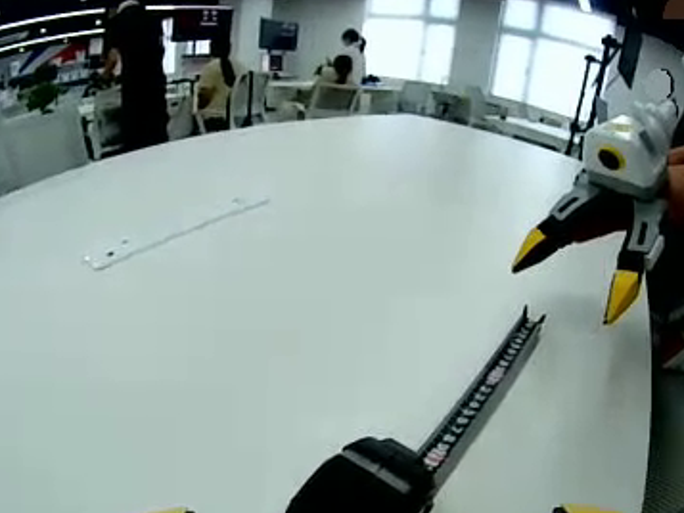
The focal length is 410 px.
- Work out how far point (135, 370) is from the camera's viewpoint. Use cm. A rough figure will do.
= 29
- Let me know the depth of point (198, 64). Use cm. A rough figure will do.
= 376
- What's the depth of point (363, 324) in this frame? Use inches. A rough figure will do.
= 14
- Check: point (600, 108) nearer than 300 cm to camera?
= yes
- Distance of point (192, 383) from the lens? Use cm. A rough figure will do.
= 28
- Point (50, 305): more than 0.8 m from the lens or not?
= no
